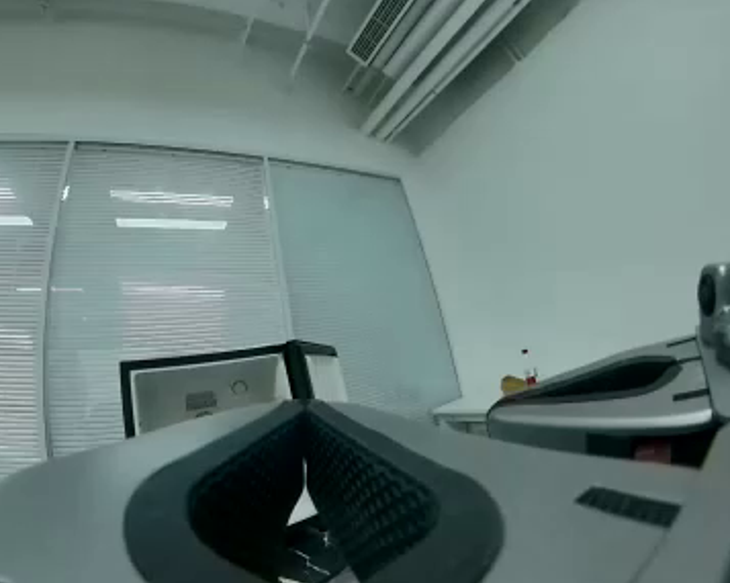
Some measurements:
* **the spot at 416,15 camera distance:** 1.44 m
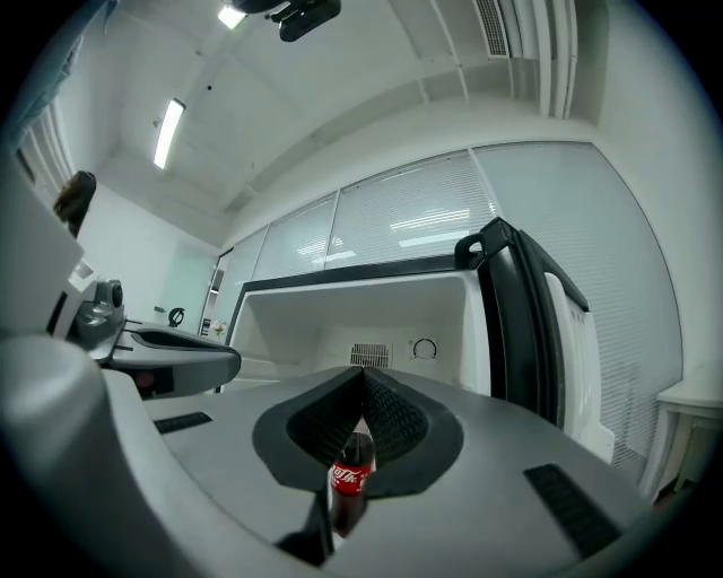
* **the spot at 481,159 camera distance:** 0.86 m
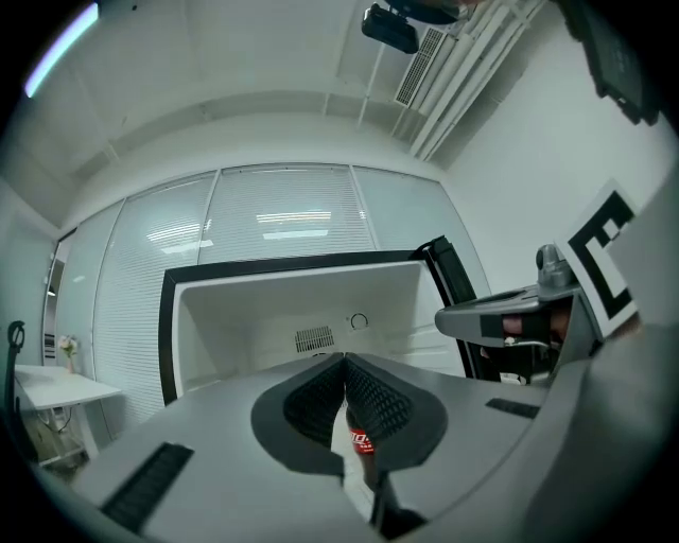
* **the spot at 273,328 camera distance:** 0.34 m
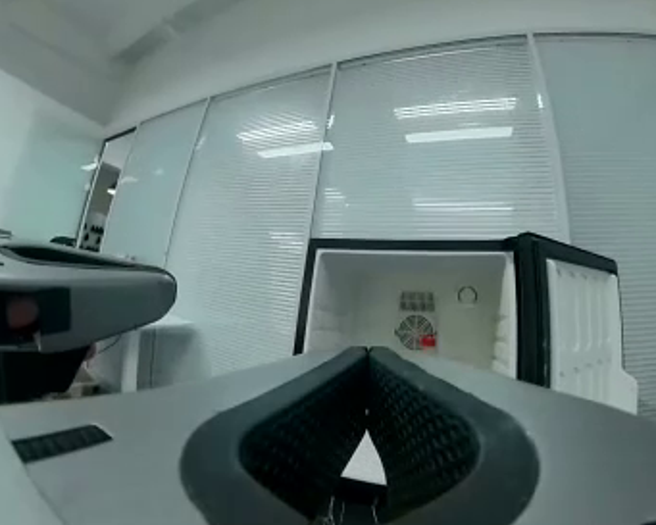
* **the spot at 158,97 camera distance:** 2.40 m
